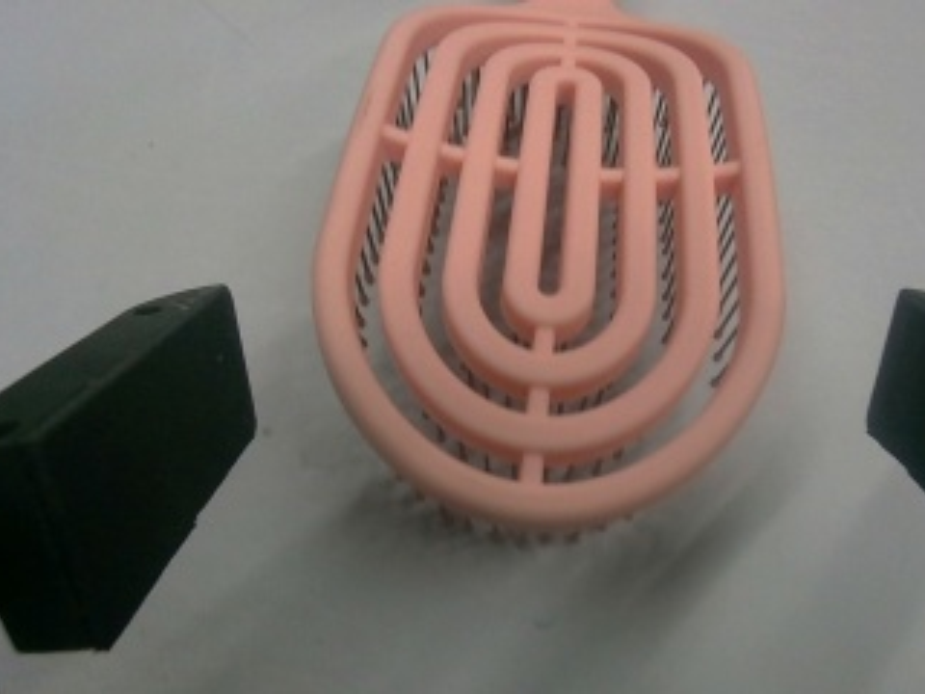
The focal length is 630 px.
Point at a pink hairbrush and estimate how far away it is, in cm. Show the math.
Location: (602, 377)
Edges: (316, 266), (779, 266)
Apparent size = 779 - 316 = 463 px
Physical size ~ 7.2 cm
Distance from the camera = focal length * physical size / apparent size = 630 * 7.2 / 463 = 9.8 cm
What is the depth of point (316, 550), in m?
0.11
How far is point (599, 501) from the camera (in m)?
0.09
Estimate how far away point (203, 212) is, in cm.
14.3
